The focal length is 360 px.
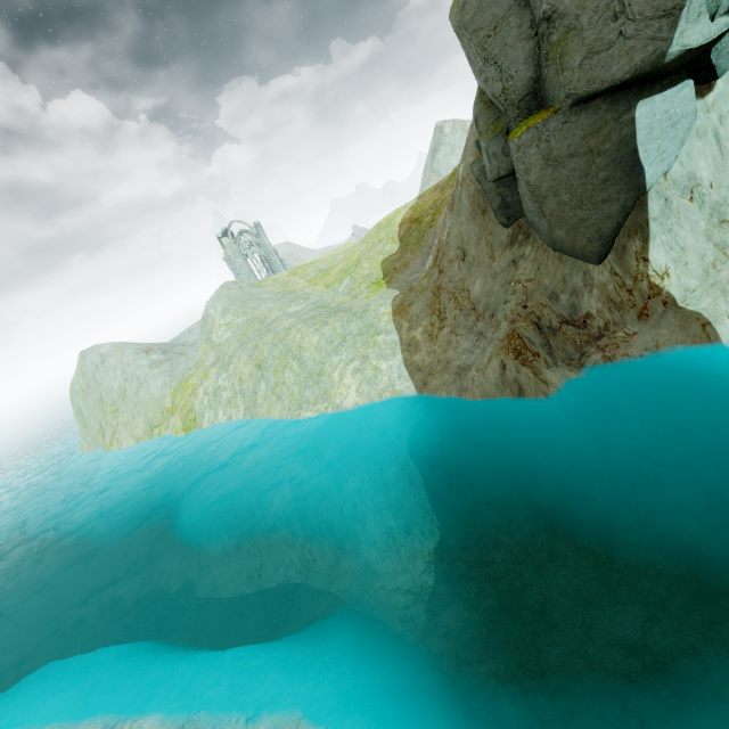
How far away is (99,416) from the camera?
116ft

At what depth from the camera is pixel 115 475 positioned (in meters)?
30.9

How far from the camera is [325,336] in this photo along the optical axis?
22.4 metres

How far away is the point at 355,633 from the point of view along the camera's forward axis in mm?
11969

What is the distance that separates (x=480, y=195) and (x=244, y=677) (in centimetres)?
1925

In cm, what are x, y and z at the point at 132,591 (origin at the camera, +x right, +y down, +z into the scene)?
(-1584, 1553, 2491)

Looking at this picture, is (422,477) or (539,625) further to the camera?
(422,477)

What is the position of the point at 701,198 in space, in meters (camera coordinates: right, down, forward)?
(10.71, -5.28, 11.60)

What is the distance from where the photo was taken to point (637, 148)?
1166 cm

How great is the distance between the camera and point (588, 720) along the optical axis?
26.9ft

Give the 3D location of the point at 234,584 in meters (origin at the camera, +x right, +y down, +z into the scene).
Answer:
(-7.12, 12.04, 19.91)

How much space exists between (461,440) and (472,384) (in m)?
2.51

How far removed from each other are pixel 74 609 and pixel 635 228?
38.9m

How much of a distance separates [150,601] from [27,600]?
609 inches

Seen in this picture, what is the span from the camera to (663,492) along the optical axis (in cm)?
1106

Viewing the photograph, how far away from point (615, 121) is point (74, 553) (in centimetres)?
4432

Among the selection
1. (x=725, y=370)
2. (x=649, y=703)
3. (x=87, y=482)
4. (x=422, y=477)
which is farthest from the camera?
(x=87, y=482)

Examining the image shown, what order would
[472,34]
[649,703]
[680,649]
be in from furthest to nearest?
[472,34] → [680,649] → [649,703]

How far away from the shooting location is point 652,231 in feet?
40.5

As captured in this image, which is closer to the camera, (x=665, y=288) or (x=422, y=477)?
(x=665, y=288)

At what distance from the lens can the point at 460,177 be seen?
56.4 feet

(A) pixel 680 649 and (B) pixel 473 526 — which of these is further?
(B) pixel 473 526

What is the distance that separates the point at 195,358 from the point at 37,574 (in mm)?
23671
